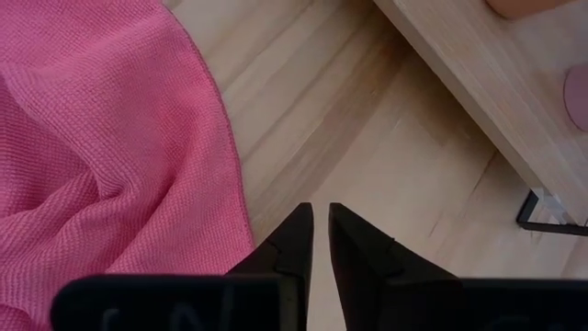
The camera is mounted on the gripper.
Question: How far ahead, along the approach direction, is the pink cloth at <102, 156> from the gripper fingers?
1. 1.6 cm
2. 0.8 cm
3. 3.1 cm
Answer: 3

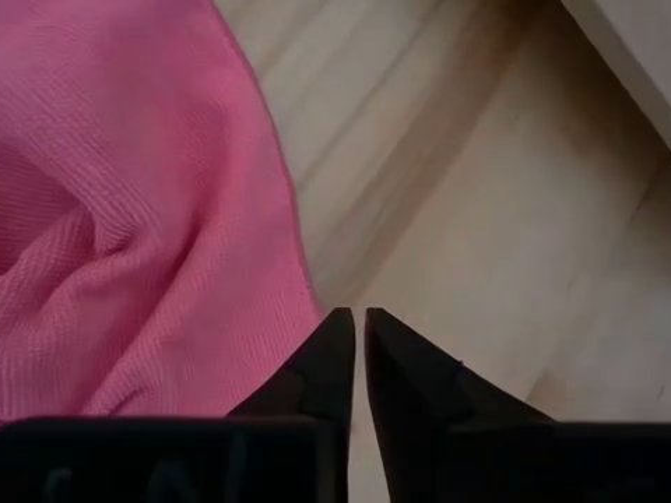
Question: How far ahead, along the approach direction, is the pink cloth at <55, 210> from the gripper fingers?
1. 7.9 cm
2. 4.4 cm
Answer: 2

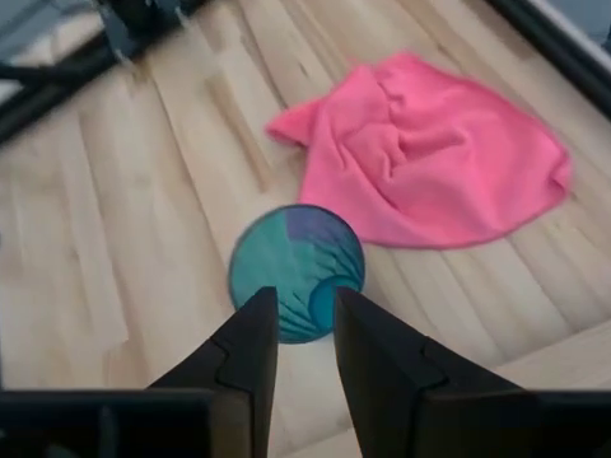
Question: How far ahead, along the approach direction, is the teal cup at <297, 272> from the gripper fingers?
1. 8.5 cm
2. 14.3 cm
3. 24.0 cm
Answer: 2

